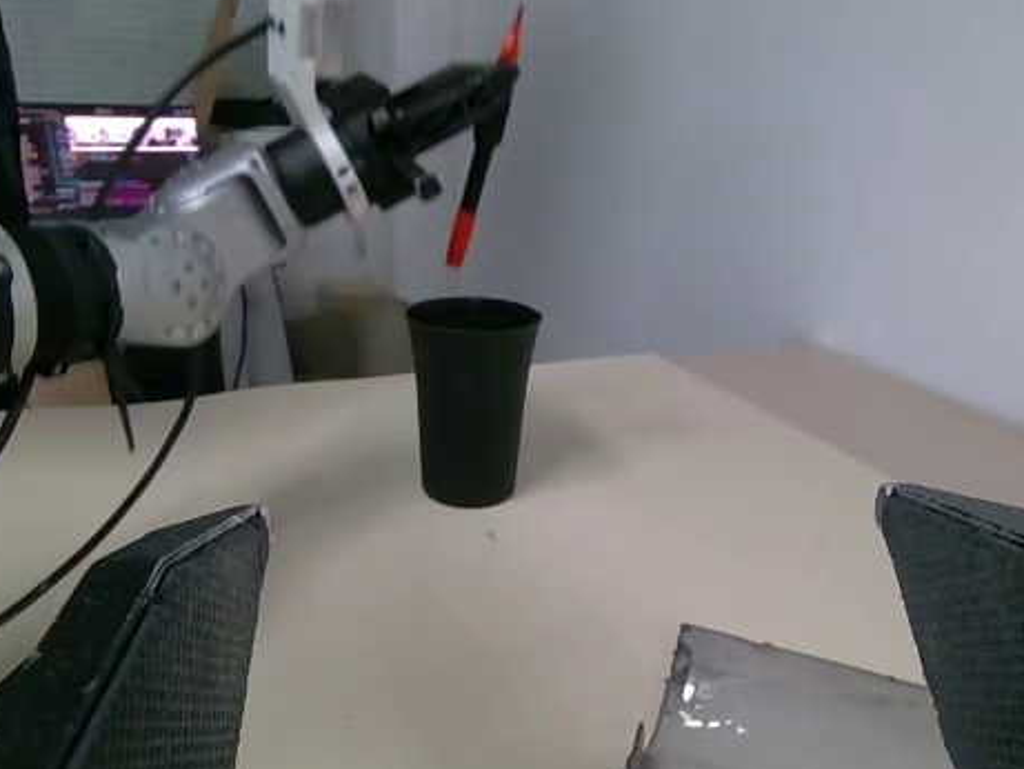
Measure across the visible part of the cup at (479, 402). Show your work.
Actual size ≈ 6.5 cm
Opposite edges: (418, 402), (525, 402)
Apparent size = 525 - 418 = 107 px
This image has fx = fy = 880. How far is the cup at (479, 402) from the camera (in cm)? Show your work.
Depth = focal length * actual size / apparent size = 880 * 6.5 / 107 = 53.5 cm
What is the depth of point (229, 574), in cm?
8.9
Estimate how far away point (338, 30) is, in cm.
43.9
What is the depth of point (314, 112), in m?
0.44
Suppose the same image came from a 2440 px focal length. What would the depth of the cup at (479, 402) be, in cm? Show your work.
Depth = focal length * actual size / apparent size = 2440 * 6.5 / 107 = 148.2 cm
